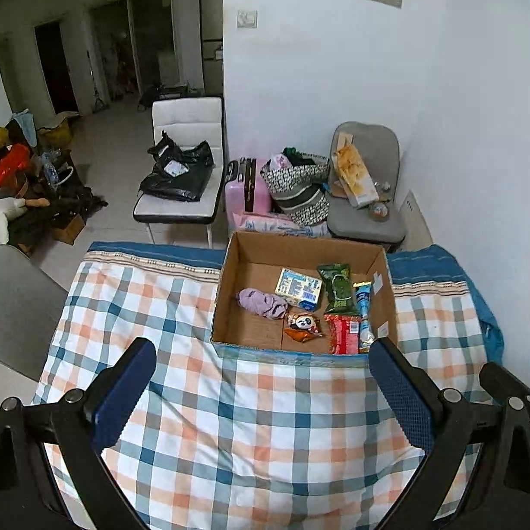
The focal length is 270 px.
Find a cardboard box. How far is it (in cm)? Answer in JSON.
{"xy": [257, 258], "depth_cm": 61.6}
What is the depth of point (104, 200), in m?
1.883
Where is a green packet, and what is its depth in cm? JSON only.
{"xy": [334, 273], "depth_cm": 56.0}
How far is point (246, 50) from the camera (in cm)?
91.3
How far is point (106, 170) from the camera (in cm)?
214.6
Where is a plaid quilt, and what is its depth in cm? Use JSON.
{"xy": [233, 437], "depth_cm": 40.0}
